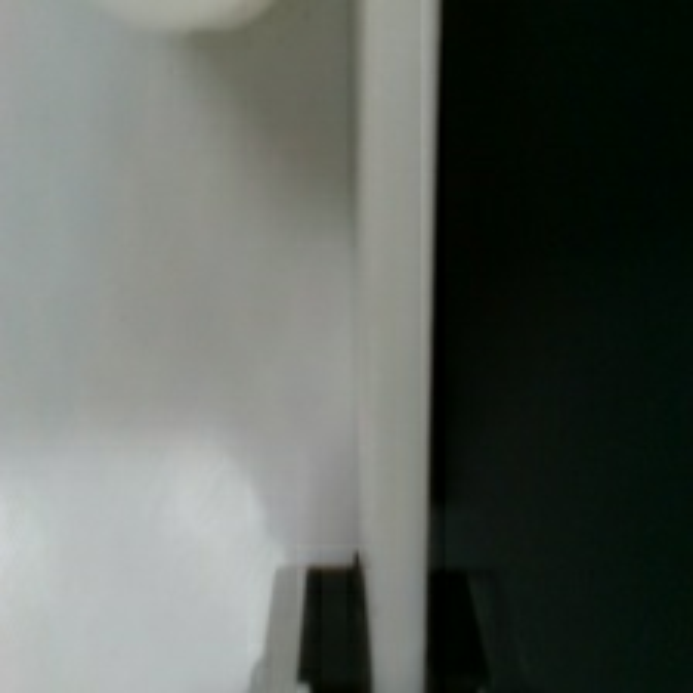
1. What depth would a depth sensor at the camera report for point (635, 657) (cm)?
11.3 centimeters
